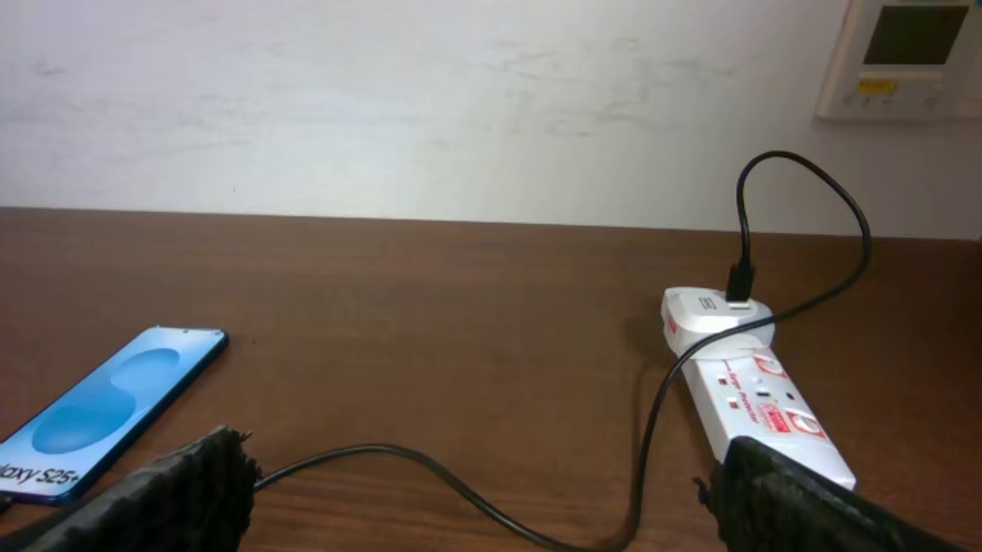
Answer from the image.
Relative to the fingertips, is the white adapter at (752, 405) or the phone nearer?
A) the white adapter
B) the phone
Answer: A)
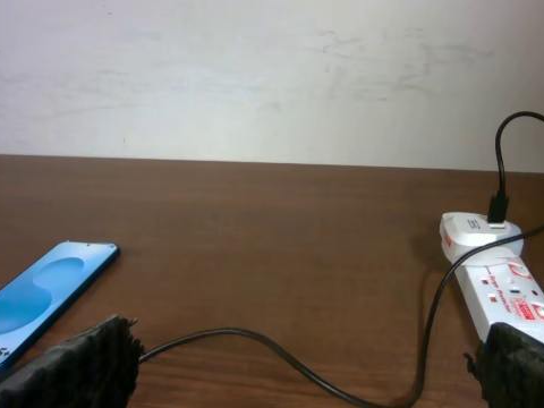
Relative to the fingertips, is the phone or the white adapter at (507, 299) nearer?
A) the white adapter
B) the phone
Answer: A)
